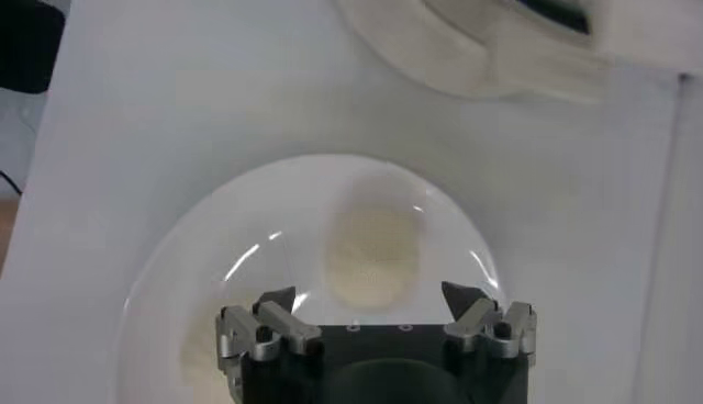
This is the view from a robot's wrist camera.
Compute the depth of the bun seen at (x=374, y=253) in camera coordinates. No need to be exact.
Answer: Approx. 31 cm.
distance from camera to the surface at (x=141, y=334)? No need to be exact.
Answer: Approx. 25 cm.
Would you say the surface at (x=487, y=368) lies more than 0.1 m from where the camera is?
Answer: Yep.
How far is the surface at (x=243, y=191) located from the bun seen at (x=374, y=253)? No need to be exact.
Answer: Approx. 12 cm.
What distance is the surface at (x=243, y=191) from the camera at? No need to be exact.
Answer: Approx. 26 cm.
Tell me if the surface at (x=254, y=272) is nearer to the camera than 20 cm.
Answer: Nope.
